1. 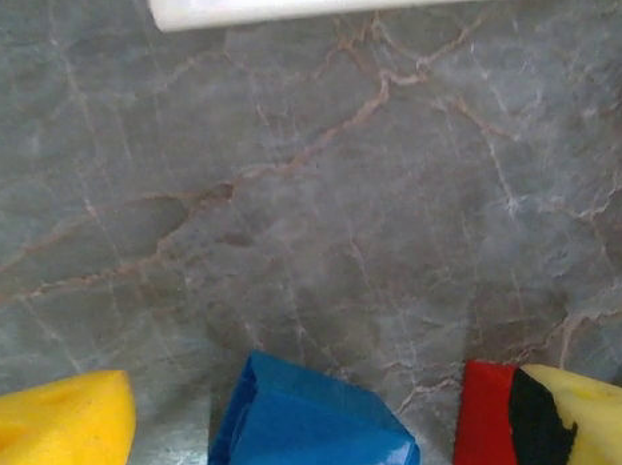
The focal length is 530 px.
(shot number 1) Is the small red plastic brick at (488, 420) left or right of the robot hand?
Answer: Right.
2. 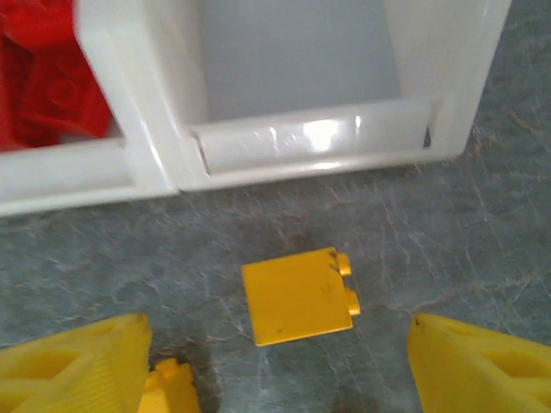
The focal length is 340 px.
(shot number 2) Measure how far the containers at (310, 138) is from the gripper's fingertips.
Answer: 0.07 meters.
